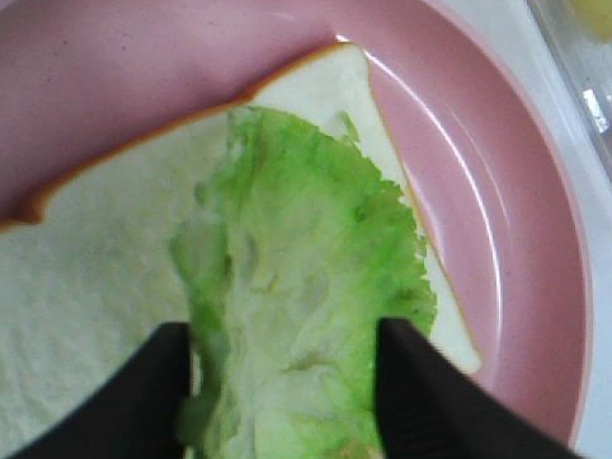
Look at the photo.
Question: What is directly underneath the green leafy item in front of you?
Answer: The green leafy item is lying on white sliced bread.

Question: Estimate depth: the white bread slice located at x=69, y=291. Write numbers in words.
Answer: One hundred forty-four millimetres.

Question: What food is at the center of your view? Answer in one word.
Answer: Lettuce

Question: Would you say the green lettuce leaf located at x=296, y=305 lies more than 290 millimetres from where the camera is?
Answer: No.

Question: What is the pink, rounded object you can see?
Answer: It is a plate.

